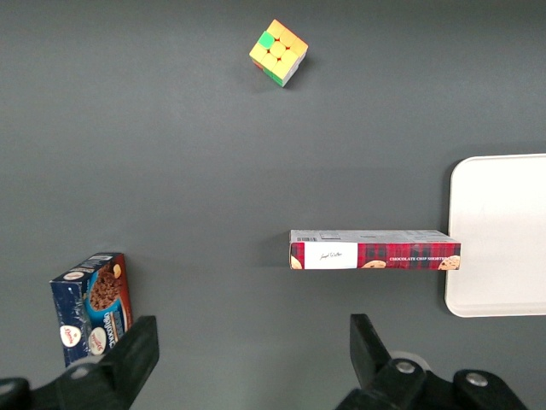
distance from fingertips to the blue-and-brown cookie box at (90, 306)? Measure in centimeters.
38.1 cm
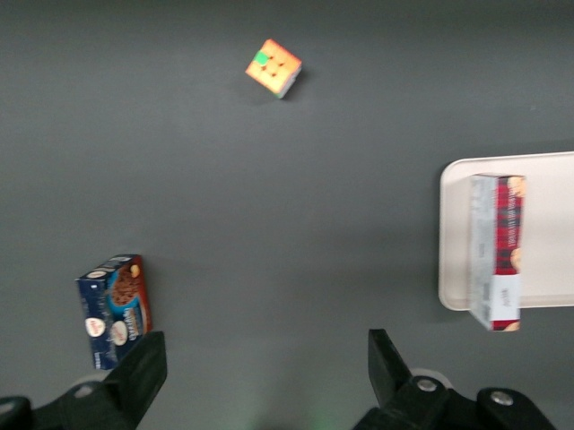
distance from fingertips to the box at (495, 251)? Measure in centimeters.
44.7 cm
